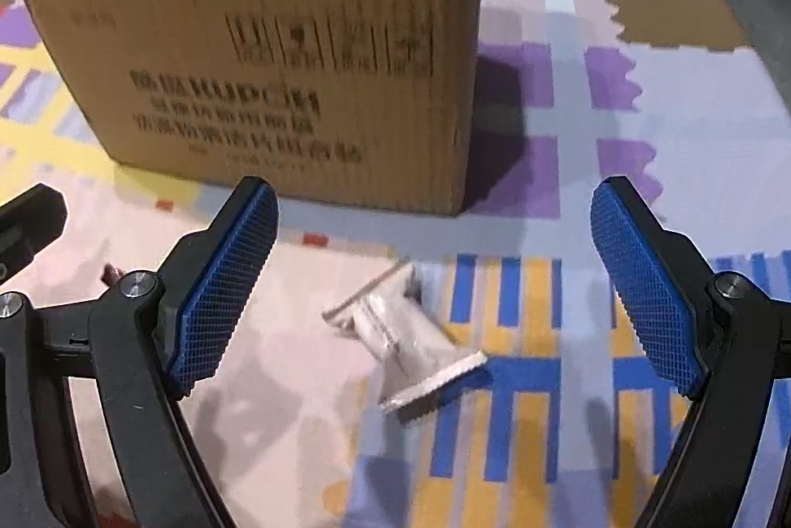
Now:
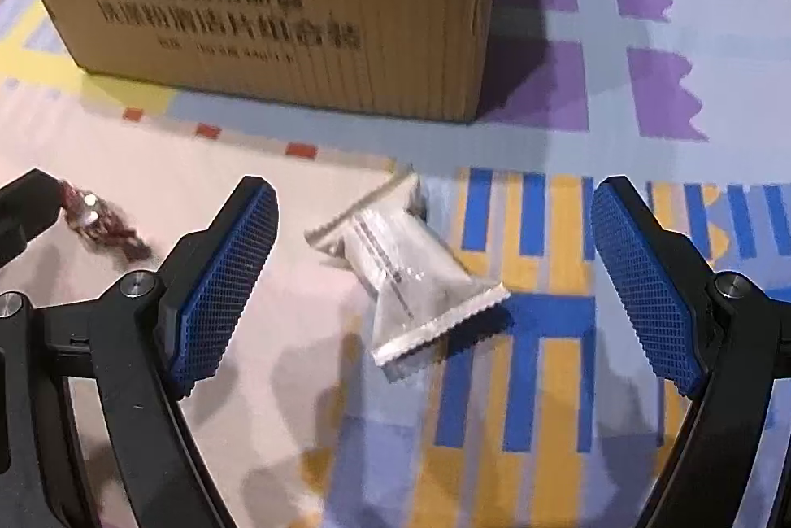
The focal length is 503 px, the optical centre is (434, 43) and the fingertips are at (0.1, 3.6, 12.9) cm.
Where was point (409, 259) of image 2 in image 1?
[406, 332]
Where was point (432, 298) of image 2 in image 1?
[424, 363]
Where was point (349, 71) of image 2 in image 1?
[354, 178]
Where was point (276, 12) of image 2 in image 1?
[292, 135]
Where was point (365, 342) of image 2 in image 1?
[371, 397]
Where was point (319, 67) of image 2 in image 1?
[328, 175]
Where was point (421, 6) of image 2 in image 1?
[411, 134]
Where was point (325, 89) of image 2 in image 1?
[334, 191]
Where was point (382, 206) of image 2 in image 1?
[383, 291]
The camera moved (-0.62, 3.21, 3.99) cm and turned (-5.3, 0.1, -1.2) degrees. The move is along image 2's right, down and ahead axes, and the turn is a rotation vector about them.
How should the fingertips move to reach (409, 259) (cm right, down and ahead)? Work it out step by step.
Same point in image 1: (406, 332)
Lens distortion: too large to triangulate
Estimated depth ≈ 15.5 cm
Right of the camera ≈ -0.8 cm
Down from the camera ≈ 7.1 cm
From the fingertips = (right, down, depth) − fingertips = (-0.8, 7.1, 15.5) − (0.1, 3.6, 12.9) = (-0.9, 3.5, 2.6) cm
Would closing now pinch that exact spot? no
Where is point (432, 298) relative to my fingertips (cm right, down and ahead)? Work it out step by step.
Same point in image 1: (424, 363)
Lens distortion: too large to triangulate
Estimated depth ≈ 14.8 cm
Right of the camera ≈ -0.1 cm
Down from the camera ≈ 8.3 cm
From the fingertips = (right, down, depth) − fingertips = (-0.1, 8.3, 14.8) − (0.1, 3.6, 12.9) = (-0.2, 4.7, 1.9) cm
Would closing now pinch that exact spot? no
